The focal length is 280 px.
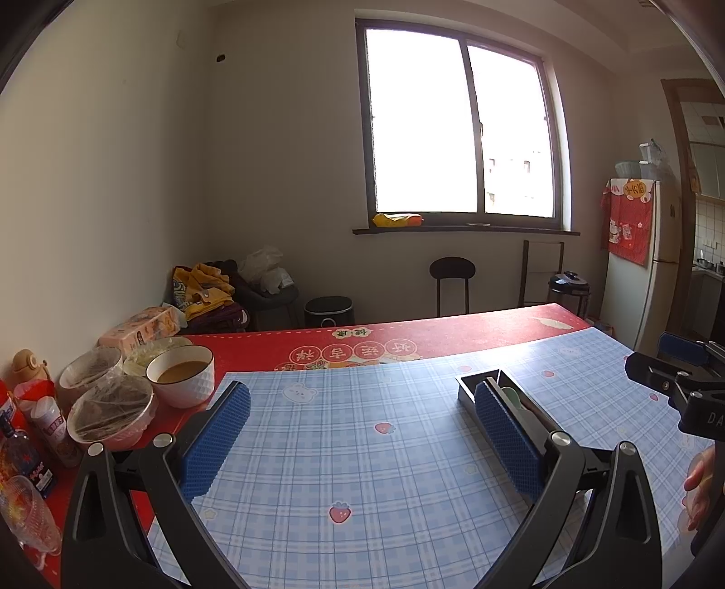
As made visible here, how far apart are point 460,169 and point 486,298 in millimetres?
791

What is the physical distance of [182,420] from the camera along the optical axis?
38.9 centimetres

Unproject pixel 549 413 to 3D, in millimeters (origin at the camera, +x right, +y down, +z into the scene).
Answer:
(315, 187, 359)

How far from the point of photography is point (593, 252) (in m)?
1.497

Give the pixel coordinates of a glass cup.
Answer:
[27,512]

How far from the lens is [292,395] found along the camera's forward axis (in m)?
0.475

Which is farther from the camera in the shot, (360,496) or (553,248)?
(553,248)

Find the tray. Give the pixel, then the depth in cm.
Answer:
[467,390], 39.9 cm

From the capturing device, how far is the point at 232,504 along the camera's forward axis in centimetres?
24.9

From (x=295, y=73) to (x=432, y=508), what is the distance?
5.688 ft

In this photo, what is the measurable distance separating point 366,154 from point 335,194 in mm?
279

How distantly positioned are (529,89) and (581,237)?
1.144 metres

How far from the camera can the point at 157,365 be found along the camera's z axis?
450 mm

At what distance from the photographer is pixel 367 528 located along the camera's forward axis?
230 millimetres

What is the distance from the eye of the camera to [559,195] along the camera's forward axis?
1505mm

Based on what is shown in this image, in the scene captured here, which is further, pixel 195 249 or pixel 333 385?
pixel 195 249

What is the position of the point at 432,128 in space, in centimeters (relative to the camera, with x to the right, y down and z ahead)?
(41.7, -100.1, 135.9)

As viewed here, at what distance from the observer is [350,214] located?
1354mm
